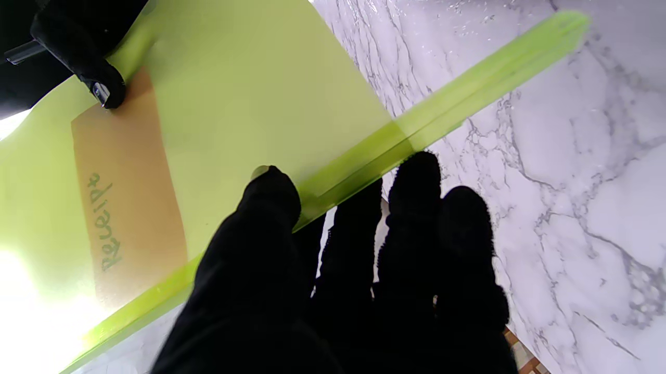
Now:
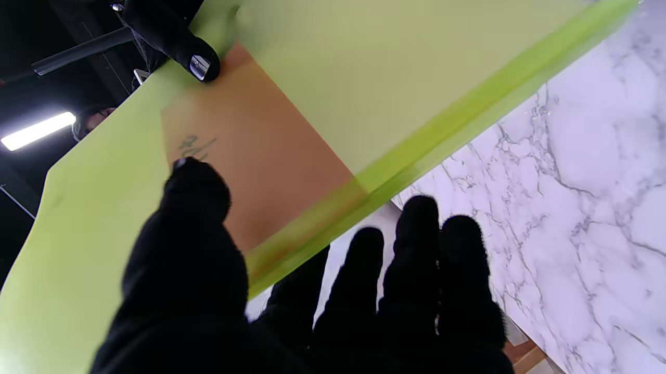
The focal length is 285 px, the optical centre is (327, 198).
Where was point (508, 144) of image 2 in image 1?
[477, 137]
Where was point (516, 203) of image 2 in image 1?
[486, 194]
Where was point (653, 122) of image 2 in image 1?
[605, 118]
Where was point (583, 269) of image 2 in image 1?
[546, 258]
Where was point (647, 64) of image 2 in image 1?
[598, 61]
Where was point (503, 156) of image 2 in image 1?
[473, 148]
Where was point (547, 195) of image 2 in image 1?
[513, 187]
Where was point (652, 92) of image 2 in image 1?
[603, 88]
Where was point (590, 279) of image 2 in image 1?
[552, 268]
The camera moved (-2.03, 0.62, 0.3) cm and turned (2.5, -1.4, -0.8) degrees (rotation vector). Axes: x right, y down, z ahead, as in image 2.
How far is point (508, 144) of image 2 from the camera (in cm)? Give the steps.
In image 1: (477, 137)
Lens distortion: small
Without the rotation = (477, 137) rotated by (-2.5, 1.4, 0.8) degrees = (485, 151)
Disparity in x = 485 - 508 = -23 px
Pixels from centre = 485 - 327 = 158 px
Depth = (focal length * move right - pixels from centre * move ahead) / disparity = (285 * (-2.03) - 158 * 0.3) / (-23) = (-578.55 - 47.4) / (-23) = -625.95 / (-23) = 27.2 cm
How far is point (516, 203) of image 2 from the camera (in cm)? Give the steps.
In image 1: (486, 194)
Lens distortion: small
Without the rotation = (486, 194) rotated by (-2.5, 1.4, 0.8) degrees = (495, 209)
Disparity in x = 495 - 516 = -21 px
Pixels from centre = 495 - 327 = 168 px
Depth = (focal length * move right - pixels from centre * move ahead) / disparity = (285 * (-2.03) - 168 * 0.3) / (-21) = (-578.55 - 50.4) / (-21) = -628.95 / (-21) = 30.0 cm
